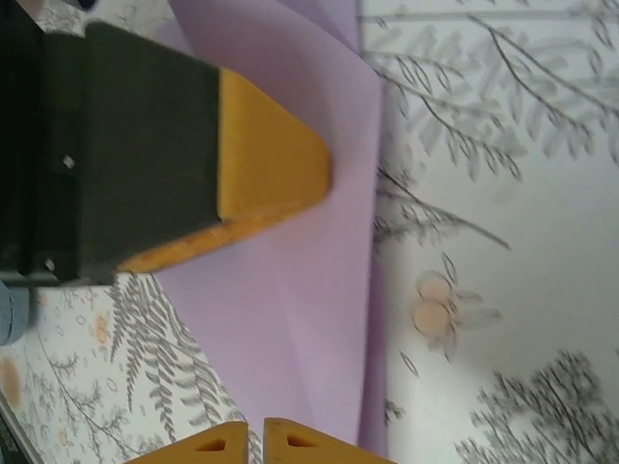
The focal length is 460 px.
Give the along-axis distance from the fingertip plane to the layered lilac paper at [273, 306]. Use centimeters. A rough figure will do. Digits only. 7
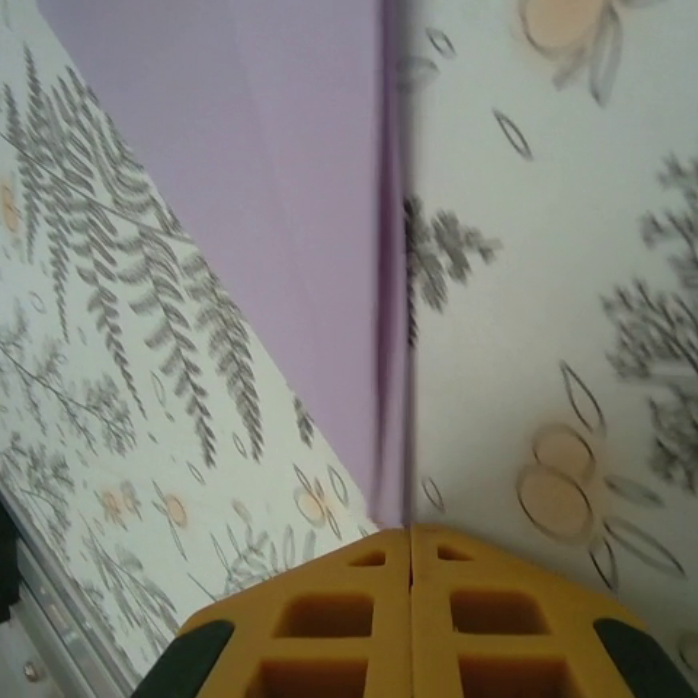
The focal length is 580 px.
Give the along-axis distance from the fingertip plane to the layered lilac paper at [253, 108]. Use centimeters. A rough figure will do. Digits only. 3
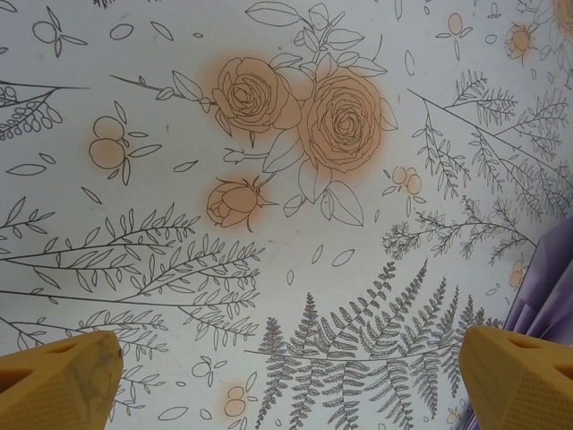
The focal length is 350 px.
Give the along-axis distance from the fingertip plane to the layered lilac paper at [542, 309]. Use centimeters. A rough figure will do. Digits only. 11
